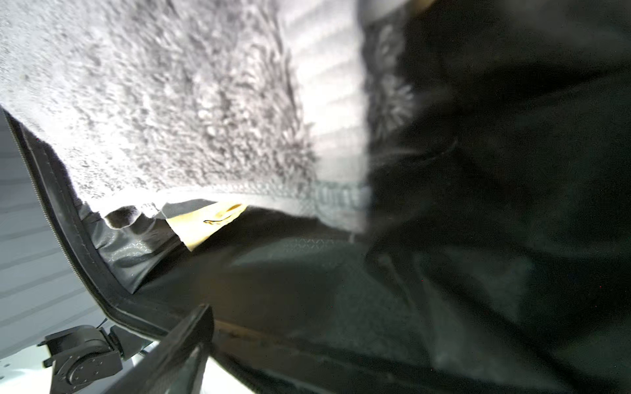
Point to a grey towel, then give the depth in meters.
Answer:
(153, 95), 0.065 meters

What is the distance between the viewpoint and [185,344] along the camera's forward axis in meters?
0.071

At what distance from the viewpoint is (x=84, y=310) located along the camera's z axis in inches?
22.88

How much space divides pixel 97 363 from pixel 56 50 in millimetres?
464

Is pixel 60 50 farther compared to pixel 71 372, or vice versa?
pixel 71 372

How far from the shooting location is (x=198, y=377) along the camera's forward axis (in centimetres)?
8.1

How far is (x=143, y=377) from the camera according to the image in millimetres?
58

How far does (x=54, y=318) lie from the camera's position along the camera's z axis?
1.755 ft

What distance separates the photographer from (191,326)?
3.04 inches

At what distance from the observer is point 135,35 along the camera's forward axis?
6.1 cm

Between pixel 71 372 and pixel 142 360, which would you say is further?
pixel 71 372

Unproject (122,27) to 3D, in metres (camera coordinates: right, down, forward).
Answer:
(-0.051, -0.044, 0.062)

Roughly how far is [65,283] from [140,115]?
77.2cm

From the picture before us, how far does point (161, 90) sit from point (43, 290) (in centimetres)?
78.1

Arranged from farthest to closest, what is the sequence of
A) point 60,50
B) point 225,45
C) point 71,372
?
point 71,372 > point 60,50 > point 225,45

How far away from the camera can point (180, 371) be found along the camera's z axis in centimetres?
7.2

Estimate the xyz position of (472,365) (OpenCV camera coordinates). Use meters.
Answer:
(0.052, 0.050, 0.068)

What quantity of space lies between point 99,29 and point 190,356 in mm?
103
